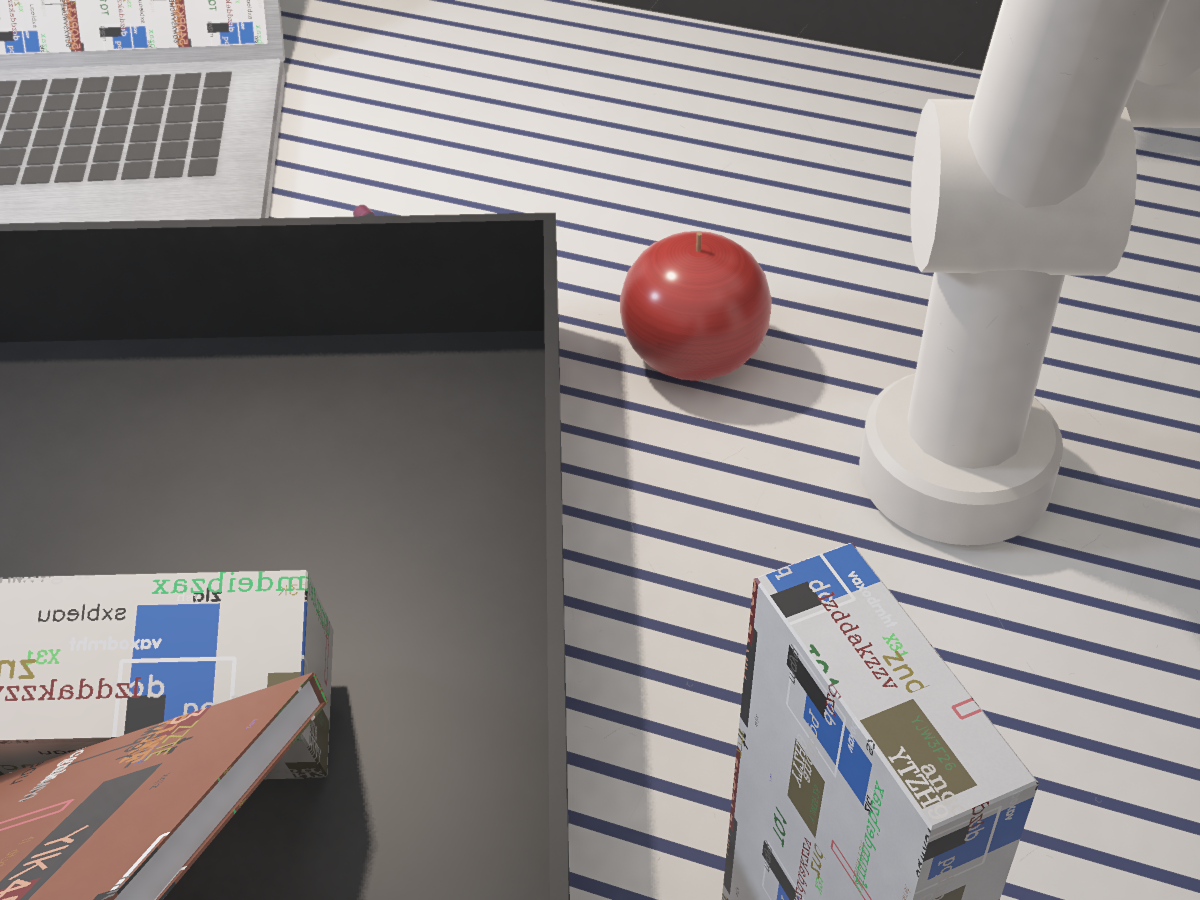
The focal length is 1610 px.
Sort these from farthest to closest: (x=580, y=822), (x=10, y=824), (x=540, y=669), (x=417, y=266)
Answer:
1. (x=417, y=266)
2. (x=540, y=669)
3. (x=580, y=822)
4. (x=10, y=824)

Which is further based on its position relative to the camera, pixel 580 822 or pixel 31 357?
pixel 31 357

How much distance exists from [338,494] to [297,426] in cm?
5.3

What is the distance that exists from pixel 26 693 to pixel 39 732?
0.053 feet

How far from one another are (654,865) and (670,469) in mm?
217

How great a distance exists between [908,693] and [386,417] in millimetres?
409

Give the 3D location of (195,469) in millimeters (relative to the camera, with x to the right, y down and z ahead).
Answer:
(-195, 9, 778)

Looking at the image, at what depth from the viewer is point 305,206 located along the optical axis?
0.934 metres

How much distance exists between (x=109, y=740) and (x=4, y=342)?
33.3 cm

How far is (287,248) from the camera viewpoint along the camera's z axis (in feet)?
2.649

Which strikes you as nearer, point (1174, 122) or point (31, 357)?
point (1174, 122)

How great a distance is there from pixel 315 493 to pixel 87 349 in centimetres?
16.8

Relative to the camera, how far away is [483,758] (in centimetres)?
66.0

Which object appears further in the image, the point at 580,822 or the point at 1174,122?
the point at 1174,122

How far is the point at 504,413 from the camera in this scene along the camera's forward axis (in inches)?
31.72

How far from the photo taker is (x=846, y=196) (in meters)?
0.939

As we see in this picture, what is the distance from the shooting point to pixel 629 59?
1.046 m

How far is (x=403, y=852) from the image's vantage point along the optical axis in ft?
2.065

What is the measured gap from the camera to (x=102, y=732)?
59.0cm

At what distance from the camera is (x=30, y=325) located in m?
0.837

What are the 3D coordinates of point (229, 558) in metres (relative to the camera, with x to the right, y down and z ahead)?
(-0.169, 0.050, 0.738)

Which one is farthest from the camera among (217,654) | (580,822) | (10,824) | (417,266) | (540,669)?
(417,266)

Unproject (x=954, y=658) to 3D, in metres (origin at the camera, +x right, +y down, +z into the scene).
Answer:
(0.154, 0.090, 0.700)
